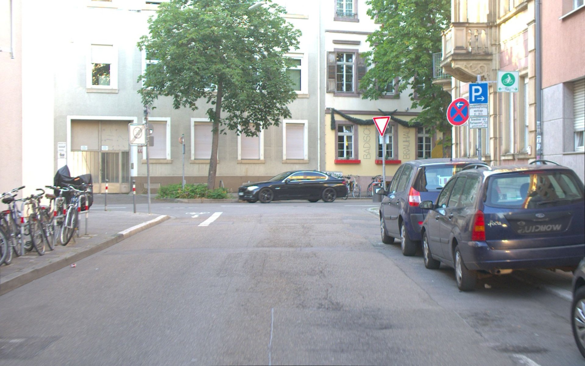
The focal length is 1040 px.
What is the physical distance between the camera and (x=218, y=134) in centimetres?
5367

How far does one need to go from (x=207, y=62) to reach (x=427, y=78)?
14370 millimetres

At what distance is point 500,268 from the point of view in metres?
12.0

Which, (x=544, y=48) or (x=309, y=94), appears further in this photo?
(x=309, y=94)

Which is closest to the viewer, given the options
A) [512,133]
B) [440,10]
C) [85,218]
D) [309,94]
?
[85,218]

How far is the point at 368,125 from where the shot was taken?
186 ft

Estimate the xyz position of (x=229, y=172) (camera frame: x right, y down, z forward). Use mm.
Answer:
(-3159, -337, 53775)

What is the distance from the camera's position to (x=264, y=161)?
179 feet

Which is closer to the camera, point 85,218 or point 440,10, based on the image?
point 85,218

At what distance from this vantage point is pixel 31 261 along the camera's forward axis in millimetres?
15918

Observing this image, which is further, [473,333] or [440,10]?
[440,10]

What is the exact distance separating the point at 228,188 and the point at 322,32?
1273 centimetres

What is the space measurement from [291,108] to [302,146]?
6.75 m

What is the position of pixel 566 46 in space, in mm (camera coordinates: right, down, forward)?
(5690, -2714, 21511)

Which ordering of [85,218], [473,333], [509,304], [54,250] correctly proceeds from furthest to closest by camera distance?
[85,218] → [54,250] → [509,304] → [473,333]

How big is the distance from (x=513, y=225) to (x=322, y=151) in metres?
43.7

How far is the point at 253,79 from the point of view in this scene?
1798 inches

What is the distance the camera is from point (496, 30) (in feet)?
91.9

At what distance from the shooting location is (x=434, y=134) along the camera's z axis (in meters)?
58.6

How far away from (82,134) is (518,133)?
2915cm

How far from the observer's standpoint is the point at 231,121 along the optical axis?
53.8 metres

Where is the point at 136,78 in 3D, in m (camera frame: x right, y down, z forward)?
(-7.66, -4.96, 51.91)

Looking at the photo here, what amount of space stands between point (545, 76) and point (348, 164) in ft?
109
